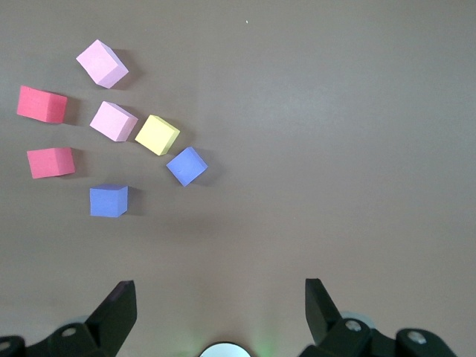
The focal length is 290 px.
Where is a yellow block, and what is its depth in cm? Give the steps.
Pixel: (158, 135)
Endpoints: (143, 126), (171, 144)
Span in pixels = sqrt((171 - 143)^2 + (144 - 126)^2) = 33 px
True span: about 6.7 cm
Distance from the camera = focal length * true span / span in pixels = 290 * 6.7 / 33 = 58.9 cm
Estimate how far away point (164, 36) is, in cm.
62.4
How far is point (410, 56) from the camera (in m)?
0.63
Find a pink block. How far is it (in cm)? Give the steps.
Pixel: (113, 122)
Endpoints: (105, 135), (121, 109)
Span in pixels = sqrt((121 - 105)^2 + (135 - 109)^2) = 31 px
True span: about 6.6 cm
Distance from the camera = focal length * true span / span in pixels = 290 * 6.6 / 31 = 61.7 cm
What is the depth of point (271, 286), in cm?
71.1
